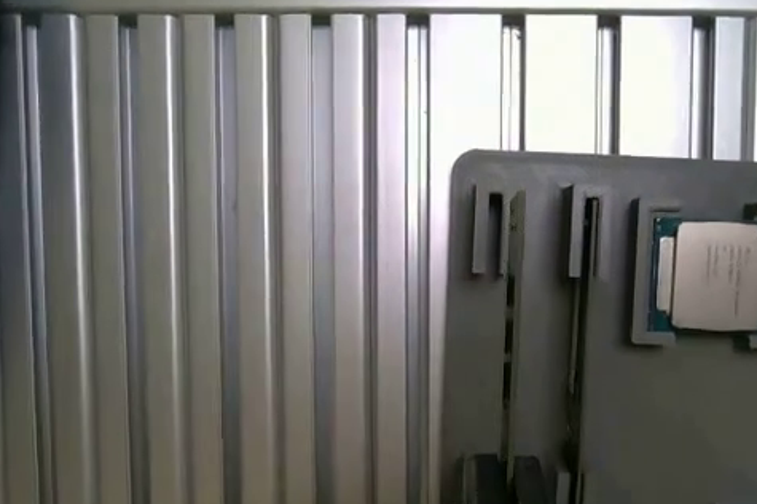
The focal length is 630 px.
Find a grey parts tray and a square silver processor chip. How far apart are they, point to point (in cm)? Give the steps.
Grey parts tray: pixel (692, 425), depth: about 25.6 cm
Square silver processor chip: pixel (719, 268), depth: about 23.9 cm
Offset across the image: about 6.3 cm
Depth offset = 25.6 - 23.9 = 1.7 cm
Total distance = sqrt(offset across the image^2 + depth offset^2) = sqrt(6.3^2 + 1.7^2) = 6.5 cm
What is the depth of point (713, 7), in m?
0.258
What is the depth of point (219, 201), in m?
0.265
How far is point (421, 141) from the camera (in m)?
0.263
